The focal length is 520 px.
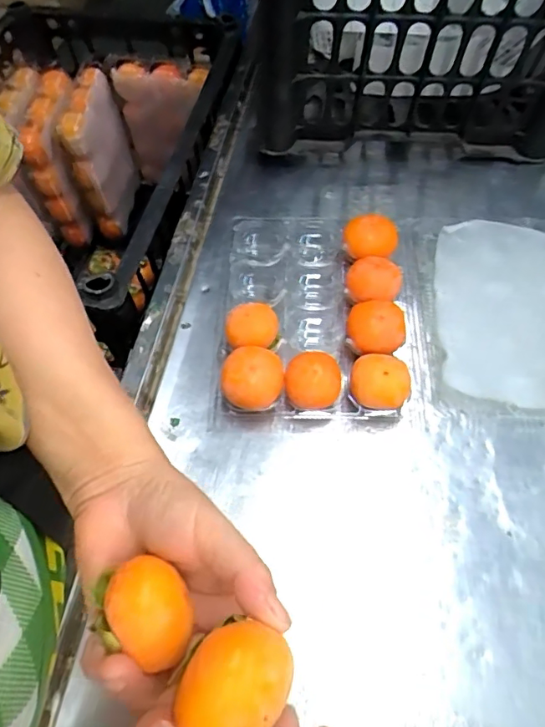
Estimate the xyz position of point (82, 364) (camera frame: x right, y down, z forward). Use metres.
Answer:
(-0.103, 0.001, 0.280)

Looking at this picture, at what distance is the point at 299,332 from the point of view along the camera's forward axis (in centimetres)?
49.1

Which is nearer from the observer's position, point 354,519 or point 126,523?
point 126,523

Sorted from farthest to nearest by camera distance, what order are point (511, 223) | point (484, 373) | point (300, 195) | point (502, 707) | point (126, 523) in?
point (300, 195) → point (511, 223) → point (484, 373) → point (502, 707) → point (126, 523)

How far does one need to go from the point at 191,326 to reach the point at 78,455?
24.5 cm

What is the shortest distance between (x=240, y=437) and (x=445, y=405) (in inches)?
6.97

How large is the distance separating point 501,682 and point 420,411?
0.201 meters

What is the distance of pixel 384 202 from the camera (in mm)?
592

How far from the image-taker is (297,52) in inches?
27.23

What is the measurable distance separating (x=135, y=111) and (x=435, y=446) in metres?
0.643

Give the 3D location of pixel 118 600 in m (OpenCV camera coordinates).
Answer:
(-0.066, 0.102, 0.223)

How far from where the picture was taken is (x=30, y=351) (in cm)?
26.7

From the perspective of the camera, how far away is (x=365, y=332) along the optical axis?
0.452 m

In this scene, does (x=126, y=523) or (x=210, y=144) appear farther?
(x=210, y=144)

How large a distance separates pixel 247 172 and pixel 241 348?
26.9 cm

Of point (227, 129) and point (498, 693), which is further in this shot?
point (227, 129)

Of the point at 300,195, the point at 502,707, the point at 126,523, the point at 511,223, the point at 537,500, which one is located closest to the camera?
the point at 126,523

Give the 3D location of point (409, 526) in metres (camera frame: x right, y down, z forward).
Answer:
(0.106, 0.126, 0.404)

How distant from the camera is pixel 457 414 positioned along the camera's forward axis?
1.450ft

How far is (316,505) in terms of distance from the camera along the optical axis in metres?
0.421

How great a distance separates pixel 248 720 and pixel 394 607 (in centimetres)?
21.8

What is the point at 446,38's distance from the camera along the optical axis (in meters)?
0.543

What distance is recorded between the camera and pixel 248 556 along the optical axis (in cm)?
22.8
